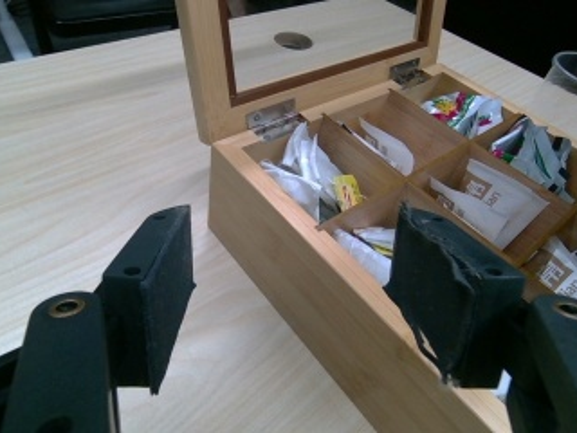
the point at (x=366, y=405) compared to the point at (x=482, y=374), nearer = the point at (x=482, y=374)
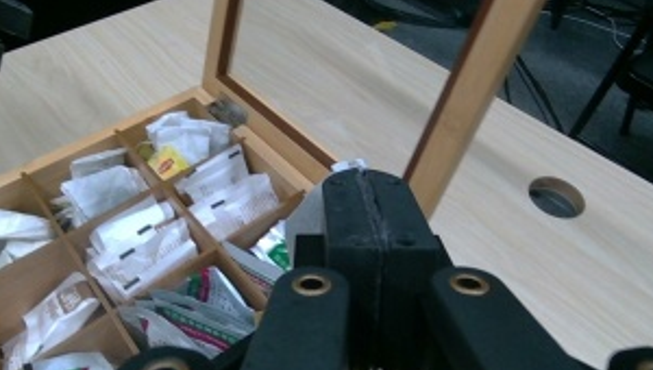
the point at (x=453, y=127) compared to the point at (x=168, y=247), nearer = the point at (x=453, y=127)
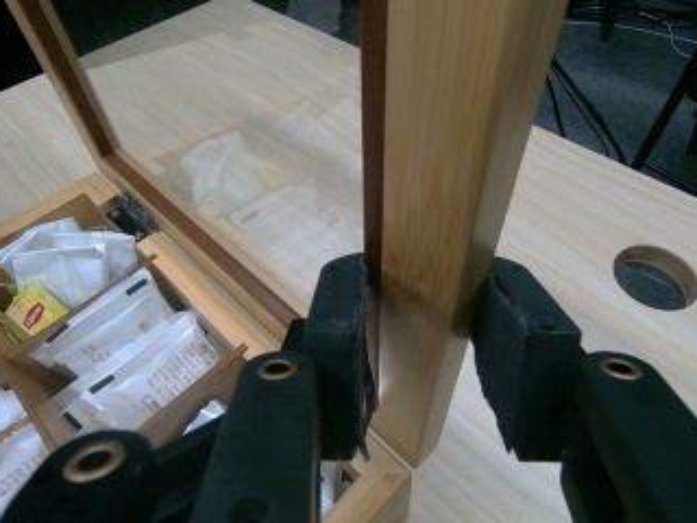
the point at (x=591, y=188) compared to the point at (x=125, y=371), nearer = the point at (x=125, y=371)
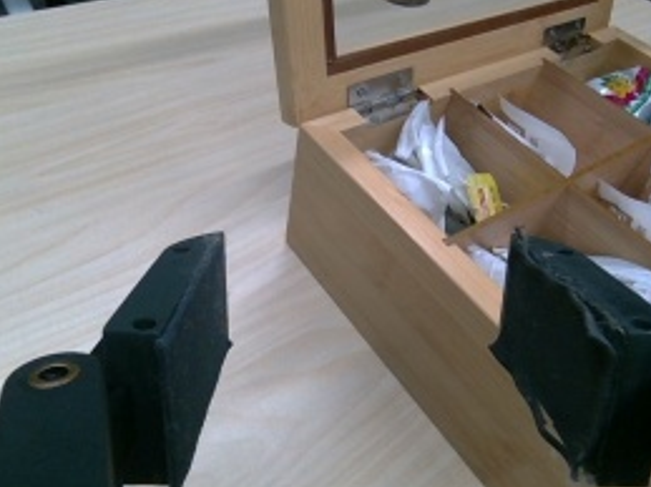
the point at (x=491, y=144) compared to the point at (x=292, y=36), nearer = the point at (x=292, y=36)
